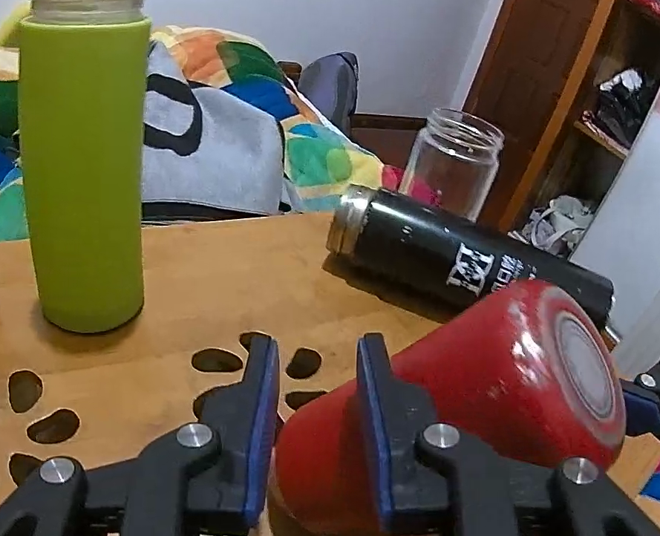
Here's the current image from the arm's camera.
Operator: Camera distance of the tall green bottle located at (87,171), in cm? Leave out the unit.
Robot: 17.8
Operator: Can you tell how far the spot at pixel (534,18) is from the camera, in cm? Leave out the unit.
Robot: 195.2
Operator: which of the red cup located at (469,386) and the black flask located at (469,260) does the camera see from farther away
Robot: black flask
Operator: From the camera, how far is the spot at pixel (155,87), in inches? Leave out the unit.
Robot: 20.2
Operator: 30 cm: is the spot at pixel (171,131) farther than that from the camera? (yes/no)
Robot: yes
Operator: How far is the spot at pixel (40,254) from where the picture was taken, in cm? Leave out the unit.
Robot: 19.8
